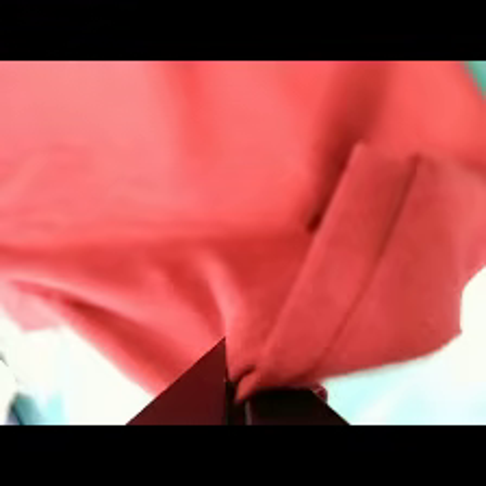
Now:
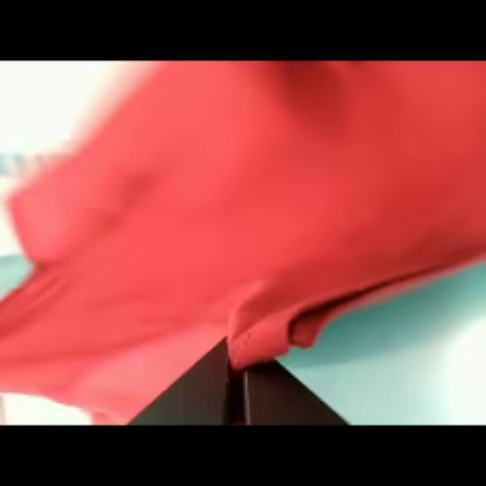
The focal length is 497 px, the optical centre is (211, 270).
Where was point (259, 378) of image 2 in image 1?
on the gripper
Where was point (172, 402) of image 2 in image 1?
on the gripper
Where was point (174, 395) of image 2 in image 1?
on the gripper
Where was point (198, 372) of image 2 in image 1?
on the gripper
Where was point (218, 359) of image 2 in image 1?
on the gripper
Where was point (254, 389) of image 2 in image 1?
on the gripper
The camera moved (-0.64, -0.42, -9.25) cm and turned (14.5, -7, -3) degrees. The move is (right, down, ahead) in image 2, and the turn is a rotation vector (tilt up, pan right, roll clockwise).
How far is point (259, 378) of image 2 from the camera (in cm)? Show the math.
Match in image 1: it moves with the camera, so can't triangulate
Estimated depth ≈ 15.3 cm
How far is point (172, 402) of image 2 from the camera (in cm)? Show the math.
Match in image 1: it moves with the camera, so can't triangulate
Estimated depth ≈ 13.9 cm
